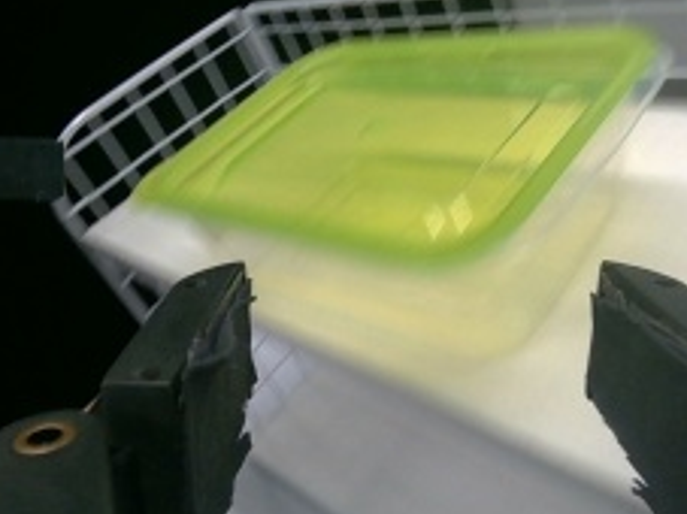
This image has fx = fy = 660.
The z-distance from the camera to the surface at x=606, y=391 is 9.5 centimeters.
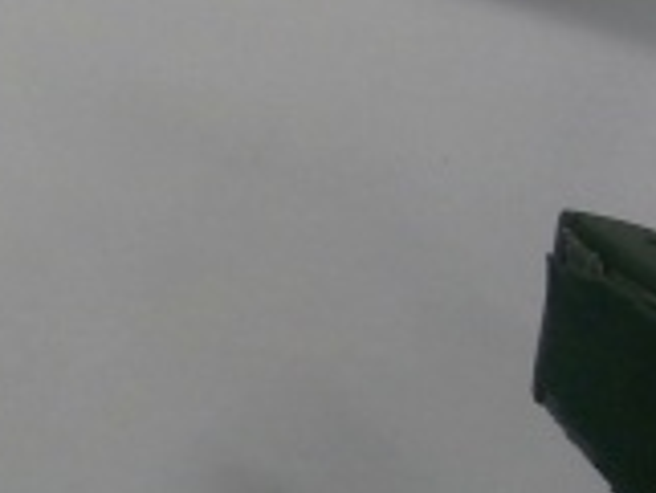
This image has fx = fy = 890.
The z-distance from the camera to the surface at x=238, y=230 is 18.2 centimeters.
